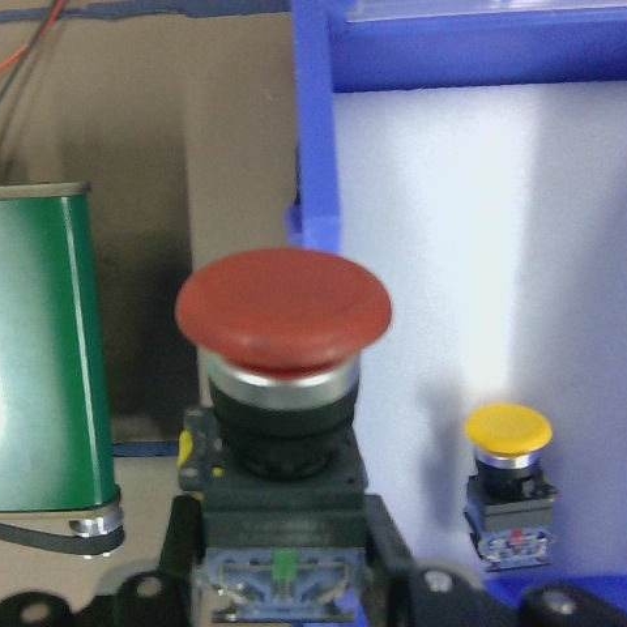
Operator: Estimate the distance from the camera to the yellow-capped button at (506, 430).
Robot: 288mm or so.
Operator: Before I do anything, I need to know how wide the red button at (285, 310) is.
Robot: The red button at (285, 310): about 46mm.
